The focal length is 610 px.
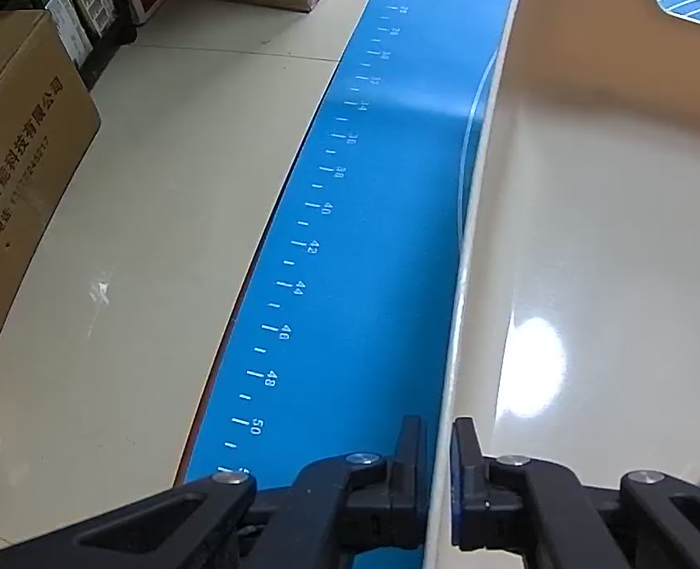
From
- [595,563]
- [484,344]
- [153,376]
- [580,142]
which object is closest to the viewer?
[595,563]

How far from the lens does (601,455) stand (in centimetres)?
20.9

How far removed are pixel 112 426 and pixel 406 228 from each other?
569 mm

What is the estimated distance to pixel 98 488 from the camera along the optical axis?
2.171 feet

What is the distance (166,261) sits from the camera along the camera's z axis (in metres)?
0.782

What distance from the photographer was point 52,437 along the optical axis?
0.690 m

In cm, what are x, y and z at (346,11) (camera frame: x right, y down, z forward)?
(-1.6, -46.4, 97.7)

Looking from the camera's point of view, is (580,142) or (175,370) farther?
(175,370)

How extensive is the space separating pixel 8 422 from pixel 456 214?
27.33 inches

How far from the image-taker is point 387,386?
0.231 meters

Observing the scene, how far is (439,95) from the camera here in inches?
11.48

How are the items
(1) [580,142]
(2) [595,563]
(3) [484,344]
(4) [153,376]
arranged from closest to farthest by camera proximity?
(2) [595,563]
(3) [484,344]
(1) [580,142]
(4) [153,376]

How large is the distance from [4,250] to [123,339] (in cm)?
21.1

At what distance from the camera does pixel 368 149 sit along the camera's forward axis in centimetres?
27.9

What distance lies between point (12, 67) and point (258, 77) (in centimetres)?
38.9

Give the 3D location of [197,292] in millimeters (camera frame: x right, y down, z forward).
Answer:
(-194, 10, 760)

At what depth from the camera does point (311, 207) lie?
0.876 ft

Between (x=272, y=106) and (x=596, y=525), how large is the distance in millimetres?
880

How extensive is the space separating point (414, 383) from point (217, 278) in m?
0.573

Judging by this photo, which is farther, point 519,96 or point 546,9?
point 519,96

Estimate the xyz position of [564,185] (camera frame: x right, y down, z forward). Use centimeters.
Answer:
(9.6, -4.5, 26.2)

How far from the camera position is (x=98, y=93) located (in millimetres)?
926

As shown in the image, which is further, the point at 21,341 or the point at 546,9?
the point at 21,341
